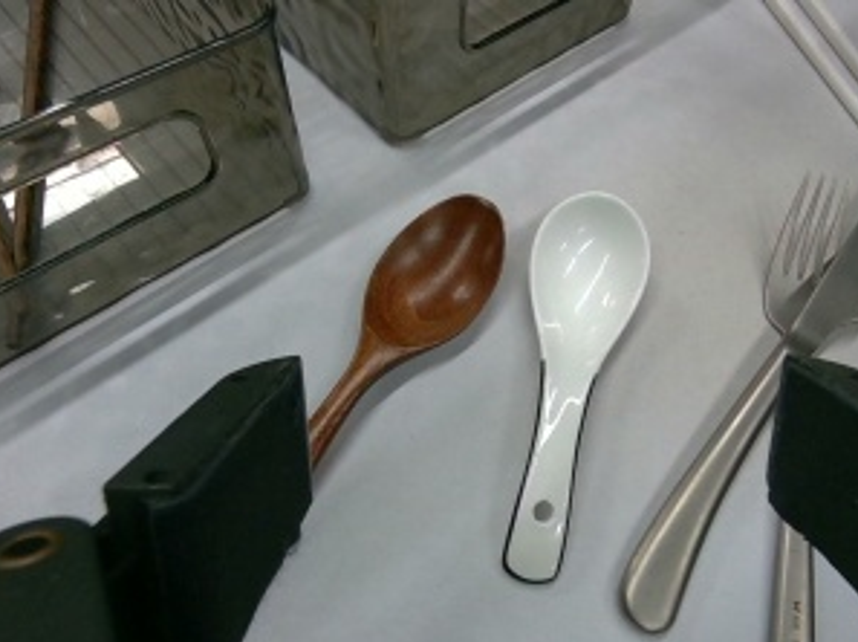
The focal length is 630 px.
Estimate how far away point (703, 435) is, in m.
0.213
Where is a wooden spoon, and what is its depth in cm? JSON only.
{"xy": [434, 279], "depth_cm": 21.7}
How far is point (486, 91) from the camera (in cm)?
27.5
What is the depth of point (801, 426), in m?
0.090
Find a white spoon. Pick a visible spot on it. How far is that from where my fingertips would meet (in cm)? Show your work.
Where the fingertips would meet: pixel (544, 389), depth ≈ 11.4 cm
White spoon: pixel (590, 241), depth ≈ 22.7 cm
Forward = object depth - fingertip depth = 22.7 - 11.4 = 11.3 cm
Right of the fingertips ≈ 2.7 cm
Down from the fingertips ≈ -4.6 cm
Straight-line distance = √(forward² + right² + down²) = √(11.3² + 2.7² + (-4.6)²) = 12.5 cm
